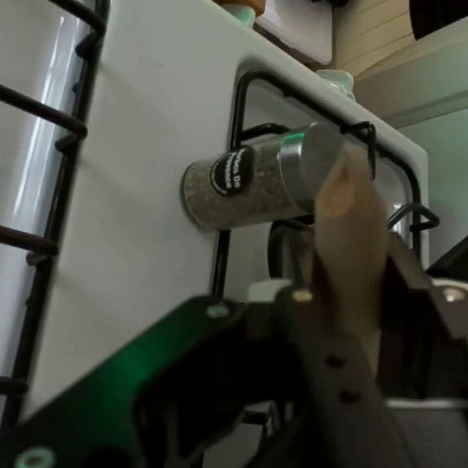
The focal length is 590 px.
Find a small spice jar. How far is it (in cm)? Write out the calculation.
Position in the image: (254, 185)
Endpoints: (253, 143), (278, 218)
Size in the image = sqrt((278 - 253)^2 + (218 - 143)^2) = 79 px
Actual size: about 4.1 cm
Depth = focal length * actual size / size in the image = 590 * 4.1 / 79 = 30.6 cm
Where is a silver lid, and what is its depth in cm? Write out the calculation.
Position in the image: (311, 143)
Endpoints: (287, 194), (321, 122)
Size in the image = sqrt((321 - 287)^2 + (194 - 122)^2) = 80 px
Actual size: about 3.9 cm
Depth = focal length * actual size / size in the image = 590 * 3.9 / 80 = 28.8 cm
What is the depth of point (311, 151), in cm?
27.9
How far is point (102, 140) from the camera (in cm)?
30.6
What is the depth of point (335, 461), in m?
0.073
